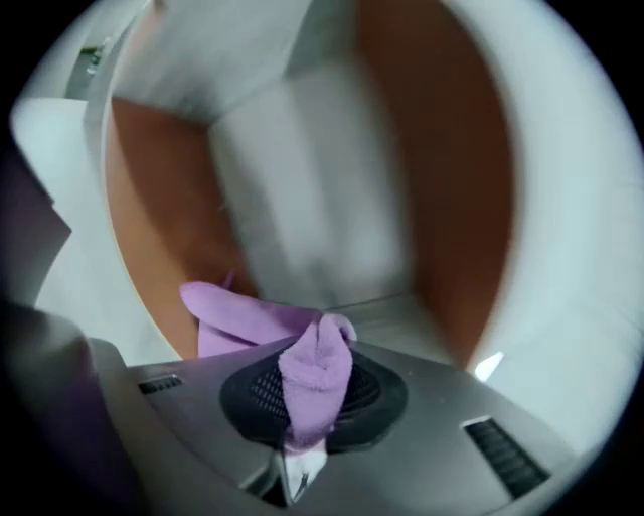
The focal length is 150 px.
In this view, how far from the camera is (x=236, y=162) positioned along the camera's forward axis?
0.524 feet

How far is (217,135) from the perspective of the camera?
0.14m

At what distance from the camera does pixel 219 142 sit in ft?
0.49

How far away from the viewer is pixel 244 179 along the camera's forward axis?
16.9 centimetres

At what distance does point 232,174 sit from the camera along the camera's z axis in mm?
167

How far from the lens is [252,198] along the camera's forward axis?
179 mm

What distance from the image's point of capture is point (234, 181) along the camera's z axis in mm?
171
